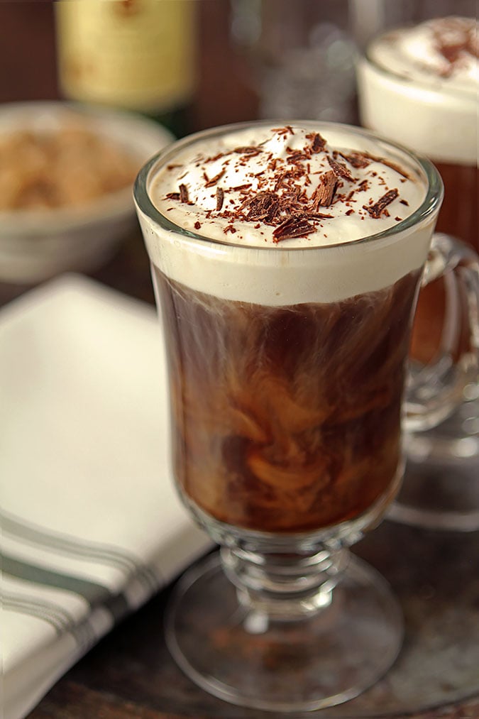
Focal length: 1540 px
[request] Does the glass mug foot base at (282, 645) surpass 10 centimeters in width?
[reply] no
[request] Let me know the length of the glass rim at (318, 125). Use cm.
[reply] 7.7
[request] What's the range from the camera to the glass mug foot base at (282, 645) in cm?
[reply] 44.2
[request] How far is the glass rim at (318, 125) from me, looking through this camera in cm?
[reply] 40.8
